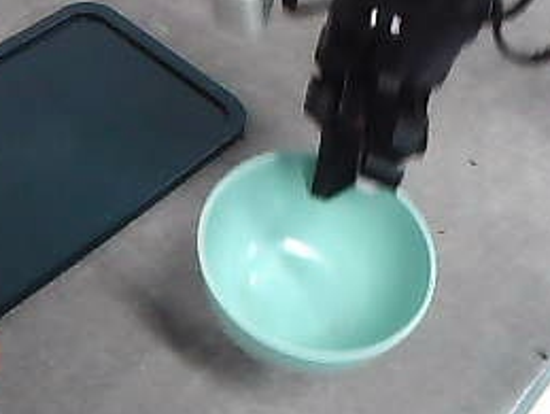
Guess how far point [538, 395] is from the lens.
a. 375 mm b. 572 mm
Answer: b
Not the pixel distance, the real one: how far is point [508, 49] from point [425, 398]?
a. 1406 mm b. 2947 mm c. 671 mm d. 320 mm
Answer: d
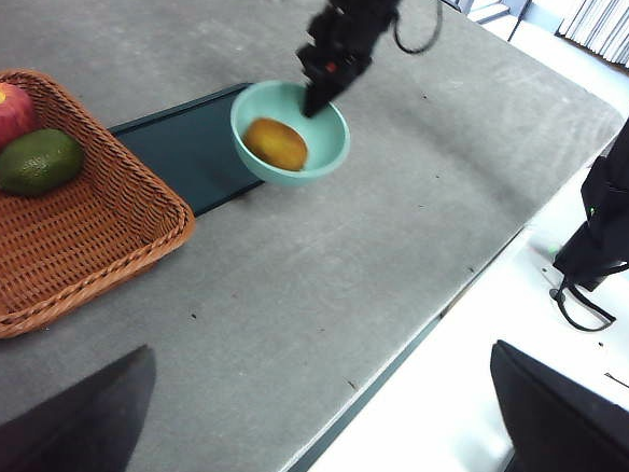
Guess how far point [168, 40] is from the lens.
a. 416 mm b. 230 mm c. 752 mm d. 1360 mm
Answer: c
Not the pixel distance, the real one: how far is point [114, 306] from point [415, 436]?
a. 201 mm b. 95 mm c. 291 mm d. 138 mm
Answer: c
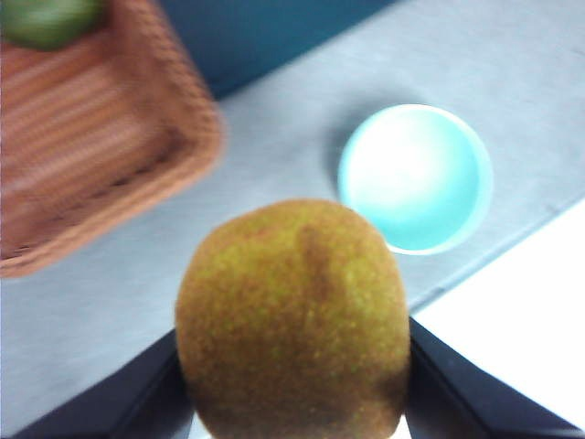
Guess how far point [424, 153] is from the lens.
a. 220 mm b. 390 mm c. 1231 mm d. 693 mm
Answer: b
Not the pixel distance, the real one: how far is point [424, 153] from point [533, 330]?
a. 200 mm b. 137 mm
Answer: a
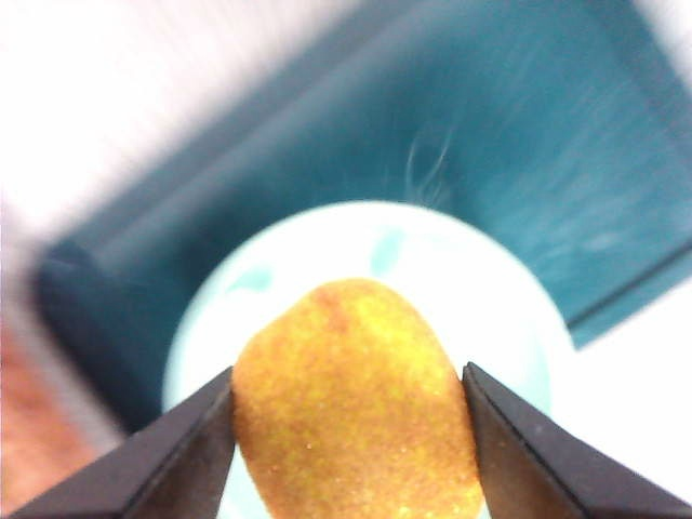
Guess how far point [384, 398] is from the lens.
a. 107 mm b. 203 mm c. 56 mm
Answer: a
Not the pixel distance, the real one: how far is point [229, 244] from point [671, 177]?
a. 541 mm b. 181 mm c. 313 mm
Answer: b
